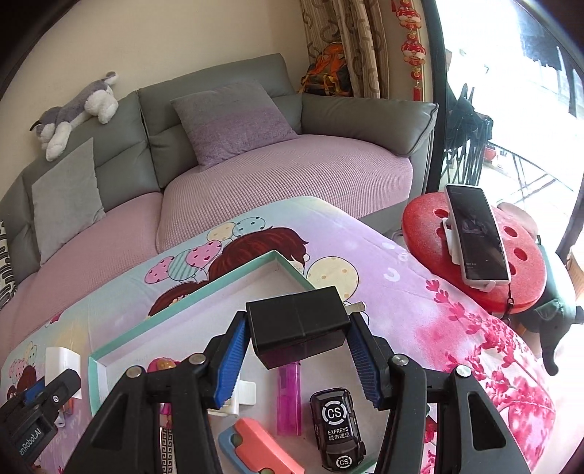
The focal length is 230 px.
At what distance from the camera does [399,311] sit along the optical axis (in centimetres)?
20.9

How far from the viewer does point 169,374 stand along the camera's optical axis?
6.7cm

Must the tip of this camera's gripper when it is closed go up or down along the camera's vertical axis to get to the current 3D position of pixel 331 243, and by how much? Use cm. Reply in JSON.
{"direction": "up", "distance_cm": 5.6}

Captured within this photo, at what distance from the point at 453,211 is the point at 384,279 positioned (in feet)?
0.489

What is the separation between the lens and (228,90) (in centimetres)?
70.9

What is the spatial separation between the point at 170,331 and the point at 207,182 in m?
0.468

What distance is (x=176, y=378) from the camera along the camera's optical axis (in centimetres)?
6.1

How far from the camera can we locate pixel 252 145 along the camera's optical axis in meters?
0.748

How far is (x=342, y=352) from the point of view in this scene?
192 millimetres

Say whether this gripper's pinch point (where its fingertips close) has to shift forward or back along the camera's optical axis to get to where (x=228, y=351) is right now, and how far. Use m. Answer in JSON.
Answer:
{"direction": "back", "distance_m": 0.048}

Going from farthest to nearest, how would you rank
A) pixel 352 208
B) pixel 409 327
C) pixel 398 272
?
pixel 352 208 → pixel 398 272 → pixel 409 327

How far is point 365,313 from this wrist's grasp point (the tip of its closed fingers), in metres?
0.111

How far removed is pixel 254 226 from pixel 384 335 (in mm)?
261

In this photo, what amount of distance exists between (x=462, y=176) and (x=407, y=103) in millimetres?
967

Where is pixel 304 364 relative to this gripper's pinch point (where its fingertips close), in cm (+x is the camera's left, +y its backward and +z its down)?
(-0.6, -5.9, 6.1)

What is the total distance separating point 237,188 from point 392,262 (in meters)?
0.399

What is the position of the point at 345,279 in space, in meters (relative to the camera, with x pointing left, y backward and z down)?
(-0.056, -0.250, 0.025)

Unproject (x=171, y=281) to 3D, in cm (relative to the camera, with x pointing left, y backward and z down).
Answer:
(18.6, -29.6, 3.5)

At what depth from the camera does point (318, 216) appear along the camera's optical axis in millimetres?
361

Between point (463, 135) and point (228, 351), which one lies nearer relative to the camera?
point (228, 351)

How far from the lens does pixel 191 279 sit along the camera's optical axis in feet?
0.969

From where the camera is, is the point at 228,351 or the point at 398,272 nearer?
the point at 228,351

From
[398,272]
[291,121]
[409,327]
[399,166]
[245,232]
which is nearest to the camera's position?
[409,327]

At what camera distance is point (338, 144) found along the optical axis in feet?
2.217

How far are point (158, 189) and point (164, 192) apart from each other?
73mm

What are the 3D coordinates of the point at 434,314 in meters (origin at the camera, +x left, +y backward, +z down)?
(-0.145, -0.198, 0.059)
